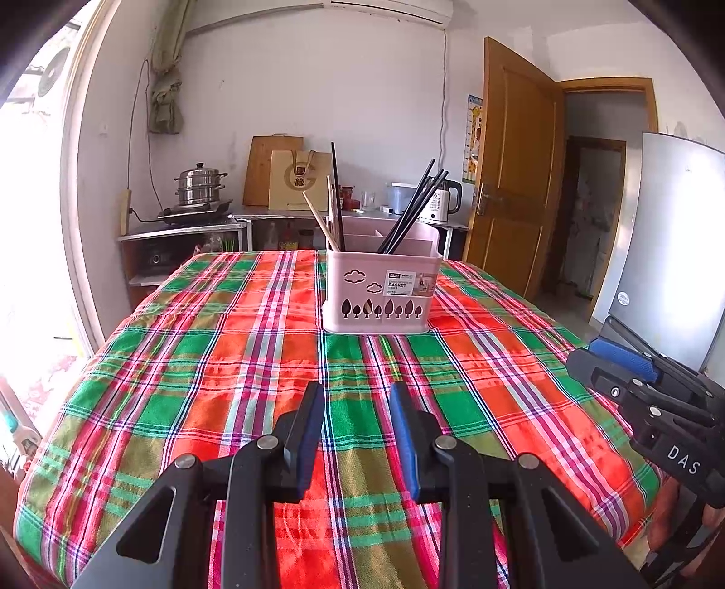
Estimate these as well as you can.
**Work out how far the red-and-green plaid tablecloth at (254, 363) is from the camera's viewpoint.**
289 millimeters.

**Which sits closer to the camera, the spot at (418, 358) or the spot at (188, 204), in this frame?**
The spot at (418, 358).

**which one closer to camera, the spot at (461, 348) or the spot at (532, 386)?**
The spot at (532, 386).

